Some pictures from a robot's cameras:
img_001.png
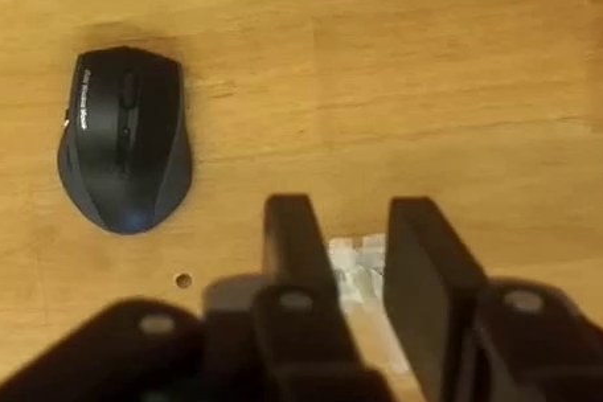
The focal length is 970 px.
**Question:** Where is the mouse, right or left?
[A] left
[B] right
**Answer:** A

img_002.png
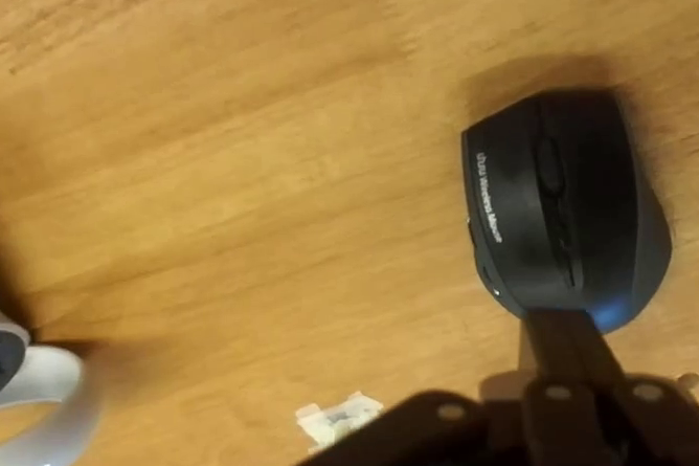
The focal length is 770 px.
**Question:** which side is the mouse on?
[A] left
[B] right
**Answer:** B

